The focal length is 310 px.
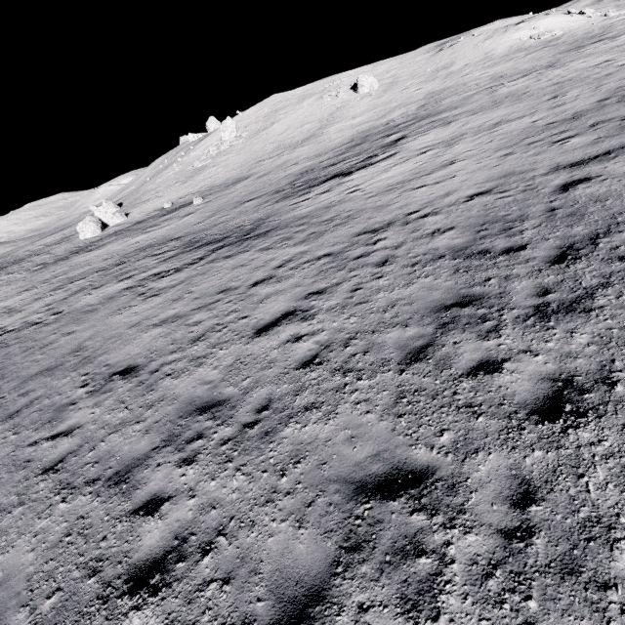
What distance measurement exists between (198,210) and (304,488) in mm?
29887

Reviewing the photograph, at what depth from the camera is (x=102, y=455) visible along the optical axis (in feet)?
20.9

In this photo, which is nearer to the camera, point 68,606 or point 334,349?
point 68,606

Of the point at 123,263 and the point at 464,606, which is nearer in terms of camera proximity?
the point at 464,606

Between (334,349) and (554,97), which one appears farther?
(554,97)

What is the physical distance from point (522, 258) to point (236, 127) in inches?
2368

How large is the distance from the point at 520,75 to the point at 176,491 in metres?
41.1

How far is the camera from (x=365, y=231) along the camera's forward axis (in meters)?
11.7

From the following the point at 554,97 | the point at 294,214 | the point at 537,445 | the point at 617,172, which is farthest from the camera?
the point at 554,97

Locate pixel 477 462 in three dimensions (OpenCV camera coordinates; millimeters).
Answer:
(2069, 1885, 3930)

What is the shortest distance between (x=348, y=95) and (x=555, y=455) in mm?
57813

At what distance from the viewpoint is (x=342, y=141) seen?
3331 cm

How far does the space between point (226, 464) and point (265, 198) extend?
2127cm

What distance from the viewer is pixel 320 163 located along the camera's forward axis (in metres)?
27.5

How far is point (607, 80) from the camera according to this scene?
18.9m

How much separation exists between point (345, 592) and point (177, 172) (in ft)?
204

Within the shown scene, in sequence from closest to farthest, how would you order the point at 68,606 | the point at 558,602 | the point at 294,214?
1. the point at 558,602
2. the point at 68,606
3. the point at 294,214

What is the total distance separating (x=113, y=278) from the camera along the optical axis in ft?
61.0

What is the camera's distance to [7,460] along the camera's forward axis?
7309 mm

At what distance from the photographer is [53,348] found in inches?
491

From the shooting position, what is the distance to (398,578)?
3.25m

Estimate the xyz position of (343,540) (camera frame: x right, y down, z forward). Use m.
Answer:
(0.36, 2.70, 3.71)

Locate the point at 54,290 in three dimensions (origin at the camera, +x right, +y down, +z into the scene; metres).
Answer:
(-17.76, -1.51, 21.48)
